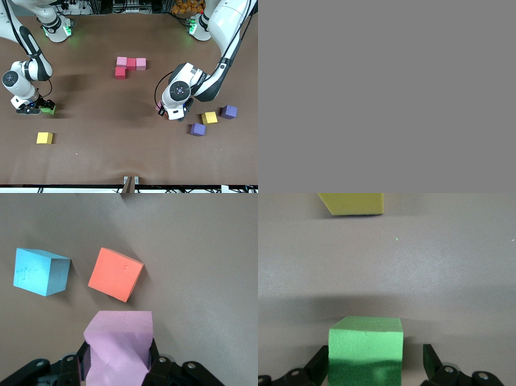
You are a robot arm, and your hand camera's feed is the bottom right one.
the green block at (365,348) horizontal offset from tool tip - 0.3 inches to the left.
